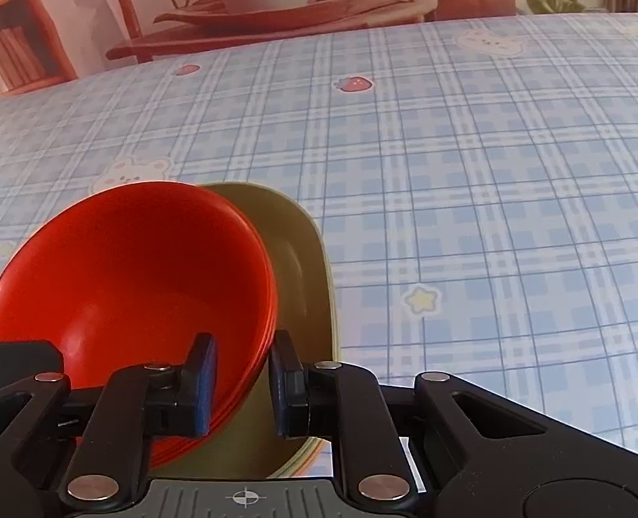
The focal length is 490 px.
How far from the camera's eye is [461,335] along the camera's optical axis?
225mm

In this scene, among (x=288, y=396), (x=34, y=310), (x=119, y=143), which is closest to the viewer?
(x=288, y=396)

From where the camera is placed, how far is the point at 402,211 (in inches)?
11.04

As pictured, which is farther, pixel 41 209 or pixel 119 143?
pixel 119 143

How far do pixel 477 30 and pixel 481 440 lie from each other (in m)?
0.446

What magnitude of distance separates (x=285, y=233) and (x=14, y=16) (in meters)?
0.632

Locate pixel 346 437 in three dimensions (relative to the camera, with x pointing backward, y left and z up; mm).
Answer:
(-72, -5, -27)

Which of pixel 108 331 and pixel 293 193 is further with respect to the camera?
pixel 293 193

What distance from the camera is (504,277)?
0.240 m

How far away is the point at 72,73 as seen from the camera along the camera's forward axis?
661 millimetres

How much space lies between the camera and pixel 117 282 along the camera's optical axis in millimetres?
195

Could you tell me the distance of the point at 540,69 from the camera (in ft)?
1.172

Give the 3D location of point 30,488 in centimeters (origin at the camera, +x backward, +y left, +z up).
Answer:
(-5.0, 3.5, -3.0)

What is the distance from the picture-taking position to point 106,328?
19.5cm

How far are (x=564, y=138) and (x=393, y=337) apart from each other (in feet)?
0.612

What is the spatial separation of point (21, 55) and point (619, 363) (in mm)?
831

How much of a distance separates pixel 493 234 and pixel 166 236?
0.558 feet

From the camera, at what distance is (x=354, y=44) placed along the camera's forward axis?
17.11 inches

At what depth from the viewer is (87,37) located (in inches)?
24.33

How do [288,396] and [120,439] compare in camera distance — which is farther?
[288,396]

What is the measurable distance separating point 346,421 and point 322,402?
1.8 centimetres

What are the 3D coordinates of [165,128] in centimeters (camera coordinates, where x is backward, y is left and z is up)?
(-38.7, 12.5, 10.8)

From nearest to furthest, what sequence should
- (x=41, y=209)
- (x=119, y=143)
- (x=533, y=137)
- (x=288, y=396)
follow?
(x=288, y=396) → (x=533, y=137) → (x=41, y=209) → (x=119, y=143)
